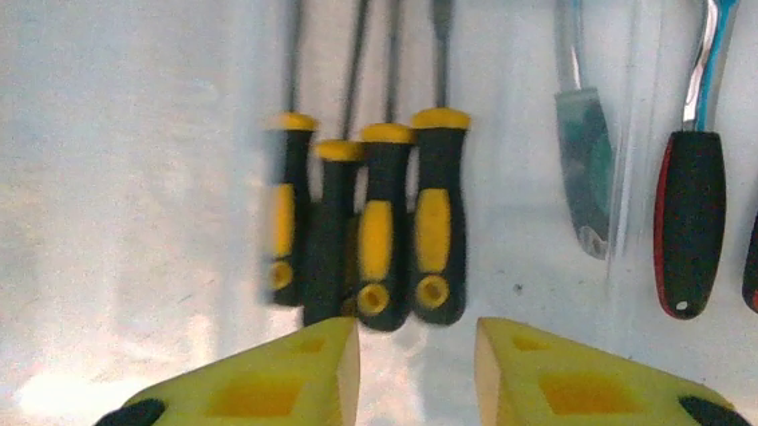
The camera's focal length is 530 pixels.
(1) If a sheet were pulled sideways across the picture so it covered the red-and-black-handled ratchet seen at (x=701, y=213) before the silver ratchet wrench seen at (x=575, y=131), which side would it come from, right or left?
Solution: right
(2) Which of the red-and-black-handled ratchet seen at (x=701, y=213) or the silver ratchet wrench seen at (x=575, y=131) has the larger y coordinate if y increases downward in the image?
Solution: the red-and-black-handled ratchet
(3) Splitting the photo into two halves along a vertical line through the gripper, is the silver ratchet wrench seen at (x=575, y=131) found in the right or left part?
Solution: right
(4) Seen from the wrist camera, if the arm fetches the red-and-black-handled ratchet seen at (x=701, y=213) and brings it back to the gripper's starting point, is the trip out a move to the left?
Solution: no
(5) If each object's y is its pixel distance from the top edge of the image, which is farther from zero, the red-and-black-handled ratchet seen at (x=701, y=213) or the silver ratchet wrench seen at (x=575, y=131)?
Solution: the red-and-black-handled ratchet
